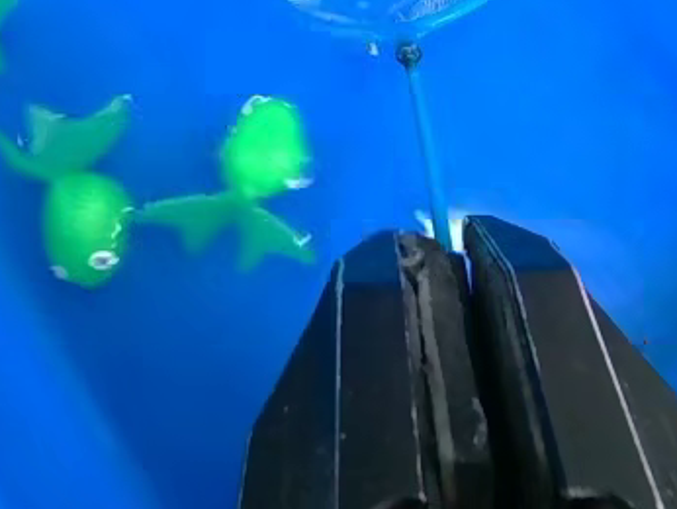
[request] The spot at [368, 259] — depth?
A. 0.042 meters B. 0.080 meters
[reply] B
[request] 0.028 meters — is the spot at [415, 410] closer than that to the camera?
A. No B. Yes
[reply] A
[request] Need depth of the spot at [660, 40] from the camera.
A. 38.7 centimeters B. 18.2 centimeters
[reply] B
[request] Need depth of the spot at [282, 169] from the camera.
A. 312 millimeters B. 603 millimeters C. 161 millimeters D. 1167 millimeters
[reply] C
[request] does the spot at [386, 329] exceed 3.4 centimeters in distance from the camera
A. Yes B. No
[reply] A
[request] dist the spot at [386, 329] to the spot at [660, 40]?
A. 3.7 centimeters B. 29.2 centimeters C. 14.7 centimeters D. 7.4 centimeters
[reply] C
